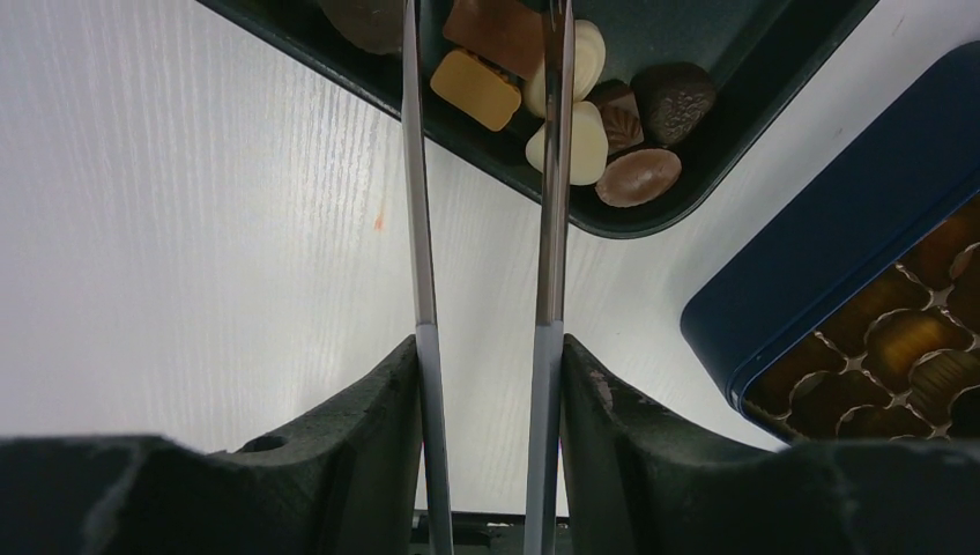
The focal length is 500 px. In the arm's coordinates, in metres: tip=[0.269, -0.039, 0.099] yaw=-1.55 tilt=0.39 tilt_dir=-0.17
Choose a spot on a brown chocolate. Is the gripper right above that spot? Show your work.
Brown chocolate: at (495, 28)
Spot straight below the gripper: (476, 224)
Error right in the picture ≈ 0.008 m
Error up in the picture ≈ 0.082 m
Picture right, in the arm's axes = (cos(yaw), sin(yaw)) = (cos(-1.55), sin(-1.55)) = (0.021, -1.000)
Picture up, in the arm's axes = (-sin(yaw), cos(yaw)) = (1.000, 0.021)
Move = error right × picture right + error up × picture up = 0.008 × (0.021, -1.000) + 0.082 × (1.000, 0.021) = (0.082, -0.006) m
Goal = tip + move = (0.269, -0.039) + (0.082, -0.006) = (0.351, -0.045) m
Length of the move = √(0.082² + (-0.006)²) = 0.082 m
Lined up (within 0.02 m)? 0.082 ≥ 0.02, so no
